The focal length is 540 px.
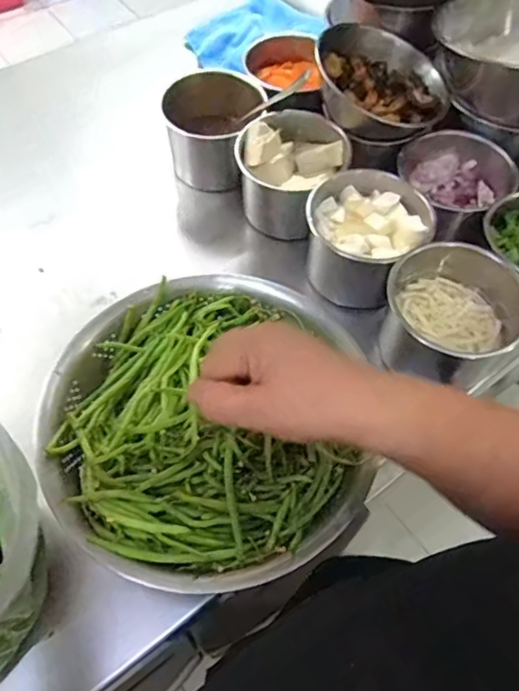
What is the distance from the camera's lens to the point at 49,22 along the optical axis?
2258 mm

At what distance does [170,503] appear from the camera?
15.09 inches

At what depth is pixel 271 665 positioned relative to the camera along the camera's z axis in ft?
1.21

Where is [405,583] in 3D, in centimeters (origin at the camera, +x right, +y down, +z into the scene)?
(10.4, 16.9, 38.4)

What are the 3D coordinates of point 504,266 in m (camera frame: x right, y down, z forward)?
(0.221, -0.072, 0.490)

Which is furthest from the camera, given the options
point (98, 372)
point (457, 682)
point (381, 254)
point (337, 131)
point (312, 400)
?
point (337, 131)

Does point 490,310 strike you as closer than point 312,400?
No

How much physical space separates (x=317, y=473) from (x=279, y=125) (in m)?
0.39

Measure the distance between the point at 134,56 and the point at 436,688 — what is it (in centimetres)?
90.6

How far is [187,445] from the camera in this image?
38.9cm

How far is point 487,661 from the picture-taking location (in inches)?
13.88

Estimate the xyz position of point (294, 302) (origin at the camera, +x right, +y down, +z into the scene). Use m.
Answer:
(0.031, -0.038, 0.478)

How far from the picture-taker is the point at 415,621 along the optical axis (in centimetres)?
37.3

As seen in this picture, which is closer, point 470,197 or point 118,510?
point 118,510

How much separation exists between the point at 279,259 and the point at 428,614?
1.272 ft

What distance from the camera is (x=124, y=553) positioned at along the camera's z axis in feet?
1.18

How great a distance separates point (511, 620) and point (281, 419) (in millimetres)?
209

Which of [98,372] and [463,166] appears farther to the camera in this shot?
[463,166]

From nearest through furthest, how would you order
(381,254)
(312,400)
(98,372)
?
(312,400), (98,372), (381,254)

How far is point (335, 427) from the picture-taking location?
0.30 metres

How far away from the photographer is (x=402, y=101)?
0.59 m

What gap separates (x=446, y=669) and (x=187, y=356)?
29.2 cm

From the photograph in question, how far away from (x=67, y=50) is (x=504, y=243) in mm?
732
